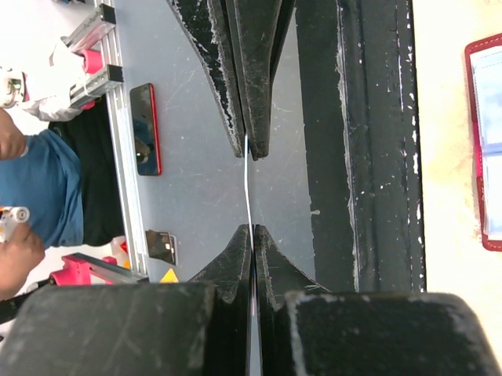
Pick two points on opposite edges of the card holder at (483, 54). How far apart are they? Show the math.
Physical size: about 15.3 cm
Edge pixels: (483, 39), (483, 246)
Size in the image = 246 - 39 = 207 px
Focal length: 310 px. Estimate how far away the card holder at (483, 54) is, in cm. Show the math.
Distance = focal length * physical size / size in the image = 310 * 15.3 / 207 = 22.9 cm
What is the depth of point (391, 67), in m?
0.27
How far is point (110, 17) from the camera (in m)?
0.57
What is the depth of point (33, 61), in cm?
69.9
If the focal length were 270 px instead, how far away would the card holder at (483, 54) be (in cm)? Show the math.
Distance = focal length * physical size / size in the image = 270 * 15.3 / 207 = 20.0 cm
